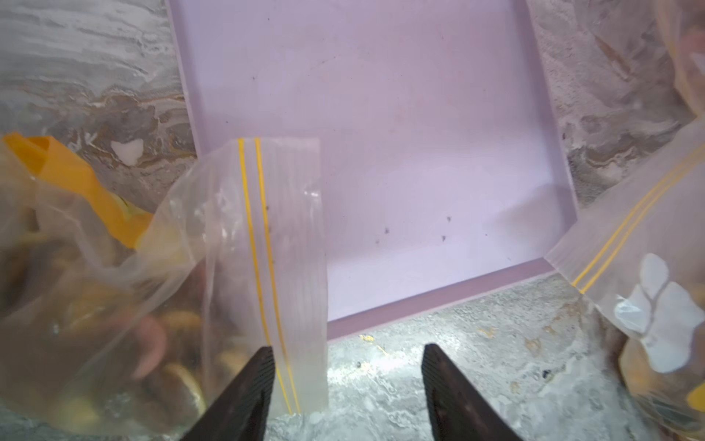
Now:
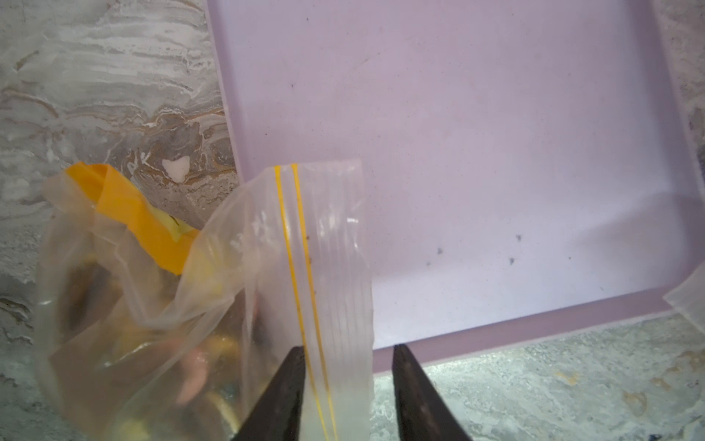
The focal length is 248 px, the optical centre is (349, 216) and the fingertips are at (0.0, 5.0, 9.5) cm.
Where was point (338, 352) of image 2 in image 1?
[295, 321]
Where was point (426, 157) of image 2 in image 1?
[373, 149]
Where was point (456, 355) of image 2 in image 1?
[400, 318]
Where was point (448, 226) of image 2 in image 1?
[393, 209]
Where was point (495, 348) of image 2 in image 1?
[431, 310]
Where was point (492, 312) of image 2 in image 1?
[430, 281]
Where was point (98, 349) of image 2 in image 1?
[43, 321]
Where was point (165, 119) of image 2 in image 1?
[115, 101]
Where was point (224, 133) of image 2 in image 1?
[182, 118]
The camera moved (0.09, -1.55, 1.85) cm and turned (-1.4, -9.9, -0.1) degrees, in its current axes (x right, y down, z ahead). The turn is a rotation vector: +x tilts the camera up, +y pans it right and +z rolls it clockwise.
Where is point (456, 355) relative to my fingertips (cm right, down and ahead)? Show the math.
Match in image 1: (400, 318)
Lens distortion: small
Without the rotation = (400, 318) rotated by (1.4, 9.9, 0.1) degrees = (446, 316)
Shift in y = 316 − 355 = -39 px
Pixels from centre = 316 − 216 = 100 px
Depth = (focal length × move down − pixels from centre × move ahead) / shift = (248 × (-1.55) − 100 × 1.85) / (-39) = (-384.4 − 185) / (-39) = -569.4 / (-39) = 14.6 cm
Right of the camera ≈ 6.3 cm
Down from the camera ≈ 7.7 cm
From the fingertips = (right, down, depth) − fingertips = (6.3, 7.7, 14.6) − (0.0, 5.0, 9.5) = (6.3, 2.7, 5.1) cm
Between the fingers? no
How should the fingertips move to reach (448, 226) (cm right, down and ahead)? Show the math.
Match in image 1: (393, 209)
Lens distortion: small
Without the rotation = (393, 209) rotated by (1.4, 9.9, 0.1) degrees = (439, 203)
Shift in y = 203 − 226 = -23 px
Pixels from centre = 203 − 216 = -13 px
Depth = (focal length × move down − pixels from centre × move ahead) / shift = (248 × (-1.55) − (-13) × 1.85) / (-23) = (-384.4 − (-24.05)) / (-23) = -360.35 / (-23) = 15.7 cm
Right of the camera = (x − centre x) × depth / focal length = (448 − 349) × 15.7 / 248 = 6.3 cm
Down from the camera = (y − centre y) × depth / focal length = (226 − 216) × 15.7 / 248 = 0.6 cm
From the fingertips = (right, down, depth) − fingertips = (6.3, 0.6, 15.7) − (0.0, 5.0, 9.5) = (6.3, -4.4, 6.2) cm
Between the fingers? no
